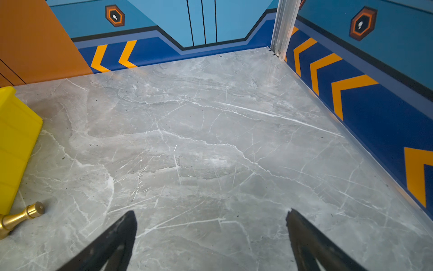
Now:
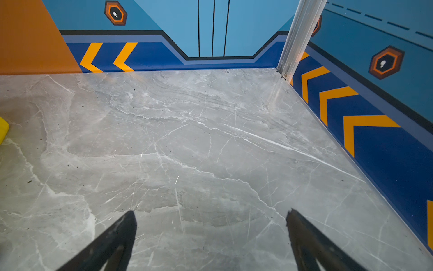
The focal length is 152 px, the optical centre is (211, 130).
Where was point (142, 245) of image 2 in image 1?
[149, 194]
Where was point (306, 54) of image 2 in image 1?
[295, 28]
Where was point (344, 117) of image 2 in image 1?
[332, 83]
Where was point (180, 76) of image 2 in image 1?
[177, 65]
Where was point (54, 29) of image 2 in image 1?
[66, 38]
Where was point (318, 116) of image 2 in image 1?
[310, 86]
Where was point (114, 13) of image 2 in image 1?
[114, 16]
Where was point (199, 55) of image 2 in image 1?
[193, 44]
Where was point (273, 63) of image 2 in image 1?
[266, 42]
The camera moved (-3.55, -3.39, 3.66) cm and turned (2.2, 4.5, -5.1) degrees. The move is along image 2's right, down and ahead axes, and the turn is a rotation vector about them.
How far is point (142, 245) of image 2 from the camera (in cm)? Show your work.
Match in image 1: (149, 194)
Lens distortion: small, but non-square pixels can throw off triangulation
Estimated depth ≈ 16.7 cm
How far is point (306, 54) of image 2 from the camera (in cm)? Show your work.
Match in image 1: (295, 28)
Lens distortion: small, but non-square pixels can throw off triangulation
Estimated depth ≈ 41.4 cm
